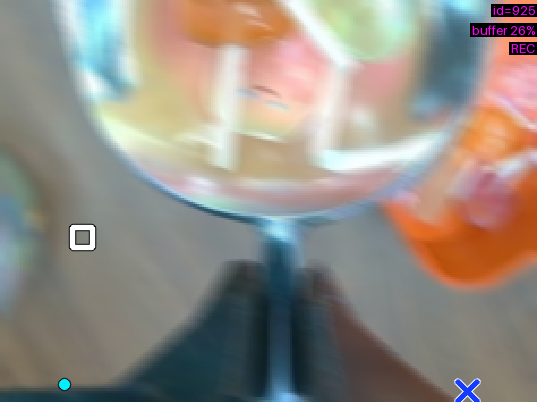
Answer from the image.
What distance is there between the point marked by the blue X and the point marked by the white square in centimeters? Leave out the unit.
19
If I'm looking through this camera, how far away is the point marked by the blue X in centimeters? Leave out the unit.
32
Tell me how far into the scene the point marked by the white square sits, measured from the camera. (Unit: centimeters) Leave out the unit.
30
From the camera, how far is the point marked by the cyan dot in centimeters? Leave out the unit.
32
